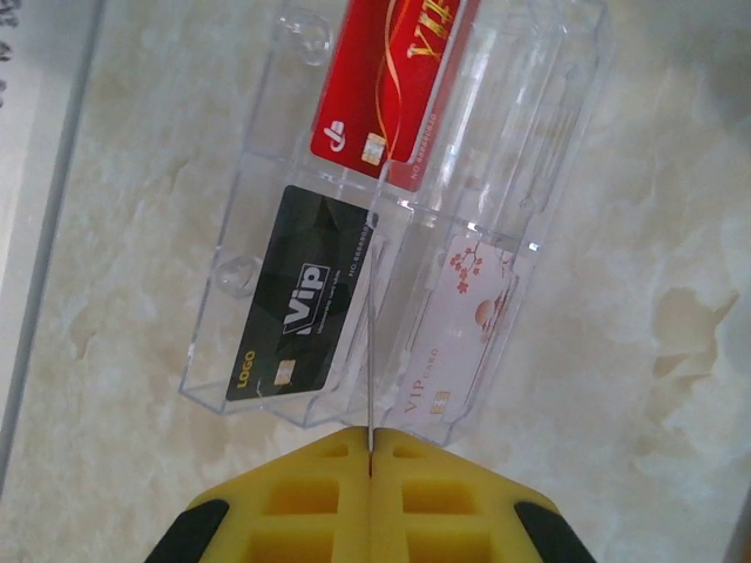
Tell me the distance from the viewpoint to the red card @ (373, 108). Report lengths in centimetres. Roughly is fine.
17 cm
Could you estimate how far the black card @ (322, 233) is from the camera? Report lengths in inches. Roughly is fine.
7 in
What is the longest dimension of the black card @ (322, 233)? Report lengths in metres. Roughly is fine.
0.08 m
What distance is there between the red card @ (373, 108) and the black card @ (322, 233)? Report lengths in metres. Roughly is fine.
0.05 m
